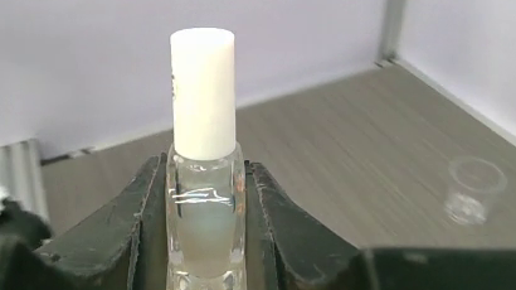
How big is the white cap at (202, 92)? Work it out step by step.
Real size ≈ 3.3 cm
Edges: (202, 28), (204, 159)
Size in the image = sqrt((204 - 202)^2 + (159 - 28)^2) = 131 px
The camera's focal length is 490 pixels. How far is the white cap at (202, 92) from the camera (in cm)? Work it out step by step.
Distance = focal length * real size / size in the image = 490 * 3.3 / 131 = 12.3 cm
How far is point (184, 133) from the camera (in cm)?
12.4
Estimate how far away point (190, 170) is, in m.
0.126
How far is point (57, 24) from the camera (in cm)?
74.9
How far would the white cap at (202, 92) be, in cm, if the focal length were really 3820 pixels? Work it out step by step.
Distance = focal length * real size / size in the image = 3820 * 3.3 / 131 = 96.2 cm
